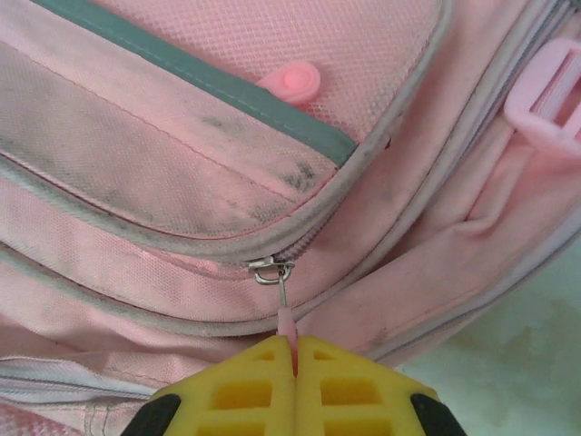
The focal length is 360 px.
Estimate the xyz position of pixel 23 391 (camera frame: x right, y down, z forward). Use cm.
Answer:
(-11.8, 7.4, 15.5)

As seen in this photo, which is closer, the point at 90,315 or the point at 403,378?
the point at 403,378

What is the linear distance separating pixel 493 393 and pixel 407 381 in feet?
0.39

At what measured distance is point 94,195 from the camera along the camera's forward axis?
113 mm

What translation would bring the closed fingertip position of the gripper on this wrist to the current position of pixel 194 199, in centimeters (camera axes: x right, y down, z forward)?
(-3.1, -4.2, 1.9)

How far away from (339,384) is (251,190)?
0.06 meters

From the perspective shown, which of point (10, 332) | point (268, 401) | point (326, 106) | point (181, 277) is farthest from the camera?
point (10, 332)

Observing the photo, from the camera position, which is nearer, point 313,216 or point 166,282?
point 313,216

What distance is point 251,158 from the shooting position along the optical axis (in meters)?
0.11

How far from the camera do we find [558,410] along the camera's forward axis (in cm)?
14.8

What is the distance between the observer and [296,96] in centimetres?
10.8

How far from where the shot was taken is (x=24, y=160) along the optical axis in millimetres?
114

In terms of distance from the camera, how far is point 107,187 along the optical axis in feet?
0.37

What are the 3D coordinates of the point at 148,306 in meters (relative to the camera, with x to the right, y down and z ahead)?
(-0.055, 0.033, 0.137)

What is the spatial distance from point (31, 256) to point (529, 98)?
0.666 ft

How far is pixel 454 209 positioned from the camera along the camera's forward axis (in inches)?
5.71

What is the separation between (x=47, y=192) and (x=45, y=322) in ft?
0.23

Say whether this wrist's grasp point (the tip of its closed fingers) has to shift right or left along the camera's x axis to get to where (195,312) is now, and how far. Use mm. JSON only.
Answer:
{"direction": "left", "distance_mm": 37}

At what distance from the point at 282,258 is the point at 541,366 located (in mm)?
127

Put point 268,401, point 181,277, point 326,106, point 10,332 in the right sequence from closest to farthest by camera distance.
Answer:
point 268,401 → point 326,106 → point 181,277 → point 10,332

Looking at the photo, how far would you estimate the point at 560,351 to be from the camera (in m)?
0.15

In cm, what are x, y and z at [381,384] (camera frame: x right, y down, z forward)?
(1.7, 3.1, 6.7)

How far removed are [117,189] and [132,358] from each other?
0.245 ft

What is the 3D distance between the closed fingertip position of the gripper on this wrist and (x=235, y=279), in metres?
0.05

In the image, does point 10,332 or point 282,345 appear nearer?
point 282,345

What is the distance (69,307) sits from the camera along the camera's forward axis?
149 mm

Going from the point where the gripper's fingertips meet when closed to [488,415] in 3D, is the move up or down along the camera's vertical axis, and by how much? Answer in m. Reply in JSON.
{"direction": "down", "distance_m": 0.049}
